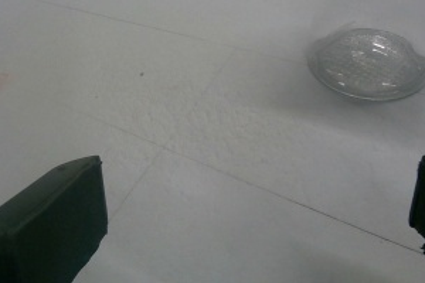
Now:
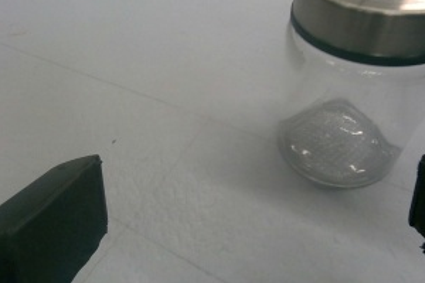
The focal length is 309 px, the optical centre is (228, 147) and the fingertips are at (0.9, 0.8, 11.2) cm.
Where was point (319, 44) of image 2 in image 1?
out of view
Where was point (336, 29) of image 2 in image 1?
out of view
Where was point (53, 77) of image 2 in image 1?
[73, 21]
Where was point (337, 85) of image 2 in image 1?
[367, 6]
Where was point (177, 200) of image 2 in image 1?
[211, 121]
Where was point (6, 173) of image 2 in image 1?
[39, 109]
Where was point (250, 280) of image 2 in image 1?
[291, 187]
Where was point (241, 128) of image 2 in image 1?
[270, 54]
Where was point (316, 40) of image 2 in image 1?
out of view
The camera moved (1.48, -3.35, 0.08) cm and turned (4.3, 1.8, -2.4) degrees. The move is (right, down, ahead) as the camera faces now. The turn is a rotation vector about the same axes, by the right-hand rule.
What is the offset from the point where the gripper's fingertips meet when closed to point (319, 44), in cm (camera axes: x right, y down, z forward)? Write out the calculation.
Same point in image 1: out of view, so can't triangulate
Depth ≈ 12.7 cm
Right of the camera = (x − centre x) × depth ÷ focal length = (319 − 228) × 12.7 ÷ 309 = 3.7 cm
Down from the camera = (y − centre y) × depth ÷ focal length = (44 − 147) × 12.7 ÷ 309 = -4.2 cm
From the fingertips = (right, down, depth) − fingertips = (3.7, -4.2, 12.7) − (0.9, 0.8, 11.2) = (2.8, -5.0, 1.5) cm
Would closing now pinch that exact spot? no
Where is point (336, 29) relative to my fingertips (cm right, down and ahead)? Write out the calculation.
Same point in image 1: out of view, so can't triangulate
Depth ≈ 11.8 cm
Right of the camera = (x − centre x) × depth ÷ focal length = (336 − 228) × 11.8 ÷ 309 = 4.1 cm
Down from the camera = (y − centre y) × depth ÷ focal length = (29 − 147) × 11.8 ÷ 309 = -4.5 cm
From the fingertips = (right, down, depth) − fingertips = (4.1, -4.5, 11.8) − (0.9, 0.8, 11.2) = (3.2, -5.3, 0.6) cm
Would closing now pinch that exact spot? no
